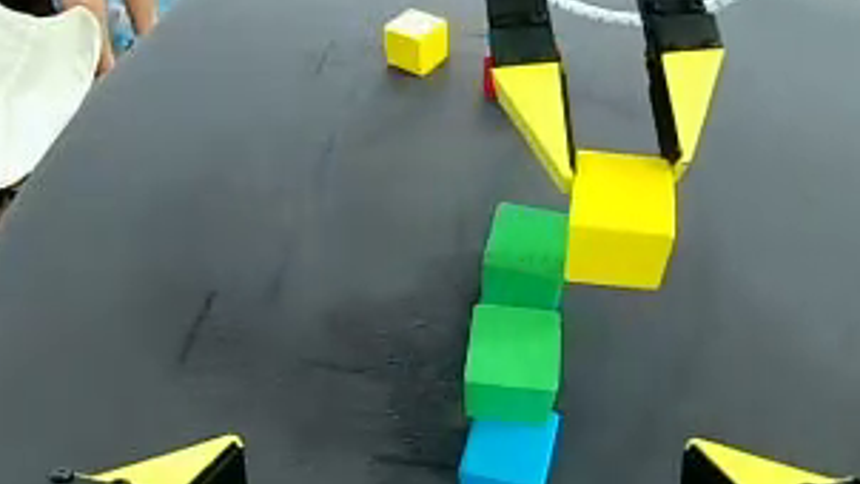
Query: Would you say the green cube at x=511, y=360 is narrower than 6cm?
Result: Yep
Query: The green cube at x=511, y=360 won't move. To reach it, does the blue cube at x=505, y=465 go up or down in the image?
Result: Up
Query: In the image, is the blue cube at x=505, y=465 up or down from the yellow cube at x=619, y=229?
Result: Down
Query: Please say which way the yellow cube at x=619, y=229 must be moved horizontally for it to be centred in this photo.
Result: Left
